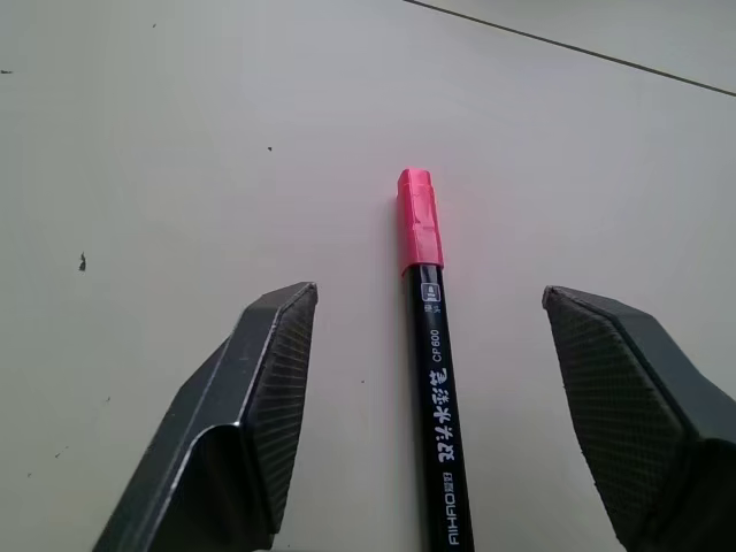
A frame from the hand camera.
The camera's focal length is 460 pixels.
How far should the jaws open to grab the cap at (416, 219) in meters? Answer in JSON.
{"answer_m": 0.013}

How far back from the lens is the cap at (416, 219) in meters? Answer in JSON.
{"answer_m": 0.142}

How far apart, point to point, are the cap at (416, 219) and the marker at (437, 380) in meters? Answer in JSON.
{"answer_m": 0.051}

